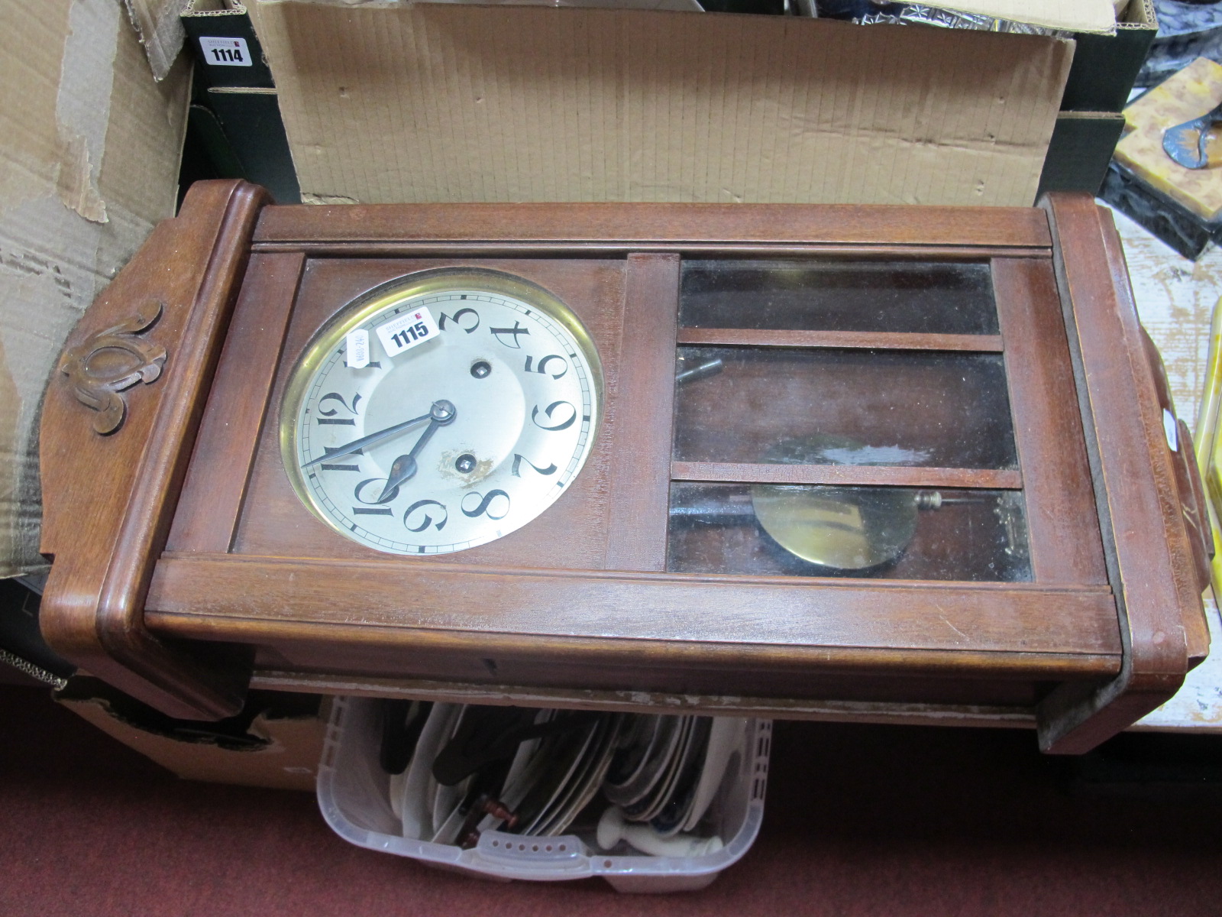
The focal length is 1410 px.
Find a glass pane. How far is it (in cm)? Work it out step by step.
Position in the image: (846, 531)
Edges: (670, 526), (1024, 538)
Size in the image = √((1024 - 670)² + (538 - 526)²) = 354 px
Real size ≈ 21.5 cm
Distance from the camera = focal length · real size / size in the image = 1410 · 21.5 / 354 = 85.6 cm
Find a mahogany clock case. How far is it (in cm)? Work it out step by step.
Position in the image: (676, 474)
Edges: (43, 464), (1189, 474)
Size in the image = √((1189 - 43)² + (474 - 464)²) = 1146 px
Real size ≈ 71.0 cm
Distance from the camera = focal length · real size / size in the image = 1410 · 71.0 / 1146 = 87.4 cm
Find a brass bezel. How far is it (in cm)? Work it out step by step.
Position in the image: (399, 296)
Edges: (281, 406), (557, 296)
Size in the image = √((557 - 281)² + (406 - 296)²) = 297 px
Real size ≈ 19.8 cm
Distance from the camera = focal length · real size / size in the image = 1410 · 19.8 / 297 = 94.0 cm
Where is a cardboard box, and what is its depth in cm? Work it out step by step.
Position in the image: (214, 745)
Edges: (55, 698), (321, 752)
Size in the image = √((321 - 55)² + (752 - 698)²) = 271 px
Real size ≈ 22.5 cm
Distance from the camera = focal length · real size / size in the image = 1410 · 22.5 / 271 = 117.1 cm
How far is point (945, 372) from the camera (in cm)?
90.1
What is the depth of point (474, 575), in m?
0.834
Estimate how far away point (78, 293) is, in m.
0.962
